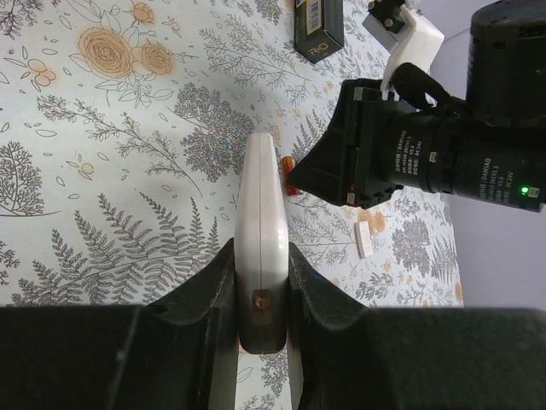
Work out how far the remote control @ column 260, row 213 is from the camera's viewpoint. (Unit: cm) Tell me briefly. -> I'd estimate 10.8 centimetres.
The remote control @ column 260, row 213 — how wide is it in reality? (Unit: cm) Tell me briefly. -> I'd say 1.7 centimetres.
